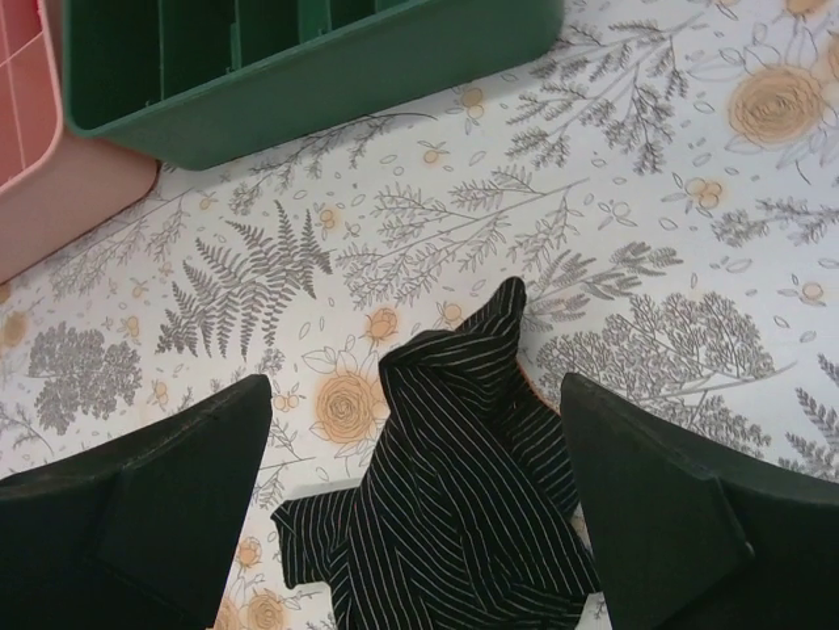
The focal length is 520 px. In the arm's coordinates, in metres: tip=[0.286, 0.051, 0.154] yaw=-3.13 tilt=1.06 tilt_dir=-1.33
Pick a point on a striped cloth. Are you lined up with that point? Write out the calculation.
Striped cloth: pixel (452, 537)
Spot straight below the gripper: (495, 390)
Gap right in the picture ~ -0.020 m
Gap up in the picture ~ -0.067 m
Picture right, in the arm's axes = (cos(yaw), sin(yaw)) = (cos(-3.13), sin(-3.13)) = (-1.000, -0.012)
Picture up, in the arm's axes = (-sin(yaw), cos(yaw)) = (0.012, -1.000)
Move = gap right * picture right + gap up * picture up = -0.020 * (-1.000, -0.012) + (-0.067) * (0.012, -1.000) = (0.019, 0.067) m
New position = tip + move = (0.286, 0.051) + (0.019, 0.067) = (0.305, 0.118) m
Distance to move = sqrt(0.019**2 + 0.067**2) = 0.070 m
Lined up (within 0.02 m)? 0.070 >= 0.02, so no
